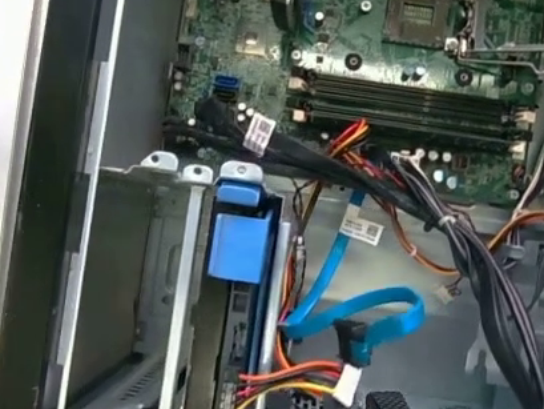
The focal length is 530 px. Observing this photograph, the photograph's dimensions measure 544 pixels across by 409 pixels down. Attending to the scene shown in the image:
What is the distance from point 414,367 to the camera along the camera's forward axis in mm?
362

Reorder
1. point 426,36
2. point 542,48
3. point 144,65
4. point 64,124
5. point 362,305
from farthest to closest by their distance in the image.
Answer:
point 426,36, point 542,48, point 144,65, point 362,305, point 64,124

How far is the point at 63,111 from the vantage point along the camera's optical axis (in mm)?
206

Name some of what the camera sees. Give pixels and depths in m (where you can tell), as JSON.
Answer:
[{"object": "thin light-blue flat cable", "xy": [399, 323]}, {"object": "thin red wire", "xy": [261, 377]}, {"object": "silver sheet-metal drive cage", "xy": [135, 328], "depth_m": 0.365}]

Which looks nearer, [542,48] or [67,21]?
[67,21]

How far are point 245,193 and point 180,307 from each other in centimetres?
5.5

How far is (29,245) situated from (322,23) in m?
0.240

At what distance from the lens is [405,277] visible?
364 mm

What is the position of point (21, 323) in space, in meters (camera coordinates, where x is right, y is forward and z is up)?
(-0.096, 0.205, -0.045)

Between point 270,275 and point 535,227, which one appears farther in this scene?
point 535,227

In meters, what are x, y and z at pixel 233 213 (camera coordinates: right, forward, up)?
(-0.016, 0.220, -0.004)

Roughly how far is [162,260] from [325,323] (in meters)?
0.157

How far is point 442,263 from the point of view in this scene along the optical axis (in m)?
0.356

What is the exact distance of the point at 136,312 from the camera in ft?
1.200

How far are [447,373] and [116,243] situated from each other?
9.38 inches

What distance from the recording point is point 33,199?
206 millimetres

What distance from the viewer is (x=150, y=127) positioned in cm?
32.7

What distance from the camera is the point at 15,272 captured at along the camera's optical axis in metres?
0.206
